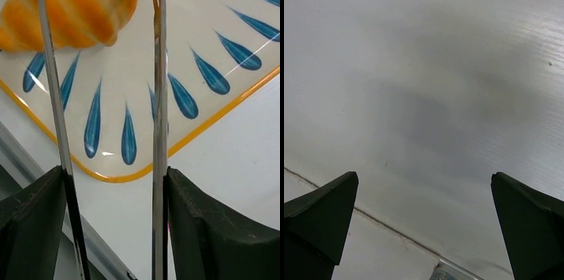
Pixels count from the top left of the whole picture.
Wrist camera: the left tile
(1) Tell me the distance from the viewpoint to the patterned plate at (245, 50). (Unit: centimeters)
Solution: 26.5 centimeters
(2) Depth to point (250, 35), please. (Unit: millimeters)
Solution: 261 millimeters
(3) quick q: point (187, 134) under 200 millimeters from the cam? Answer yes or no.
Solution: No
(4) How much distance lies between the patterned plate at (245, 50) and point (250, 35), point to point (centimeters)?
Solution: 1.3 centimeters
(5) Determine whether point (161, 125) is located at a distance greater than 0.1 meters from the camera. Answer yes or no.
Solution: Yes
